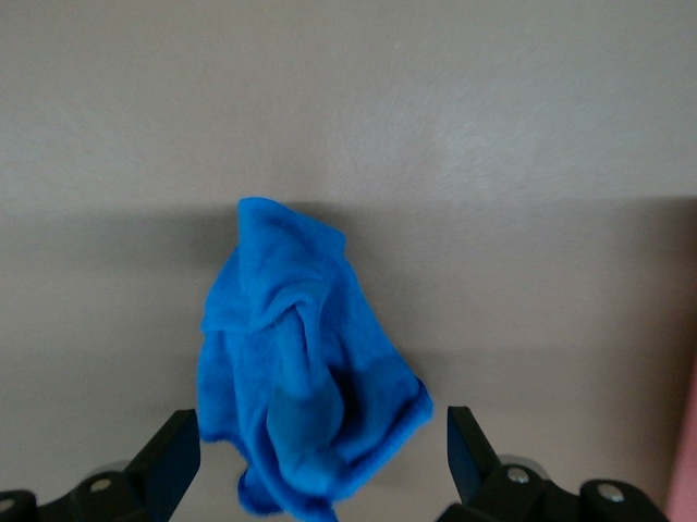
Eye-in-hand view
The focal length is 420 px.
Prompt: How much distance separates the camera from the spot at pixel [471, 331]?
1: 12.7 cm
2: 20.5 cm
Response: 2

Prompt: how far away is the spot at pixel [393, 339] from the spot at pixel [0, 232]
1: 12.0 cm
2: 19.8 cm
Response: 2

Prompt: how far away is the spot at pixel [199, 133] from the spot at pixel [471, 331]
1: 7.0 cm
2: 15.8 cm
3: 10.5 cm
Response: 2

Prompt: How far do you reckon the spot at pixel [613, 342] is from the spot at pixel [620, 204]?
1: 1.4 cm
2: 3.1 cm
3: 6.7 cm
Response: 3

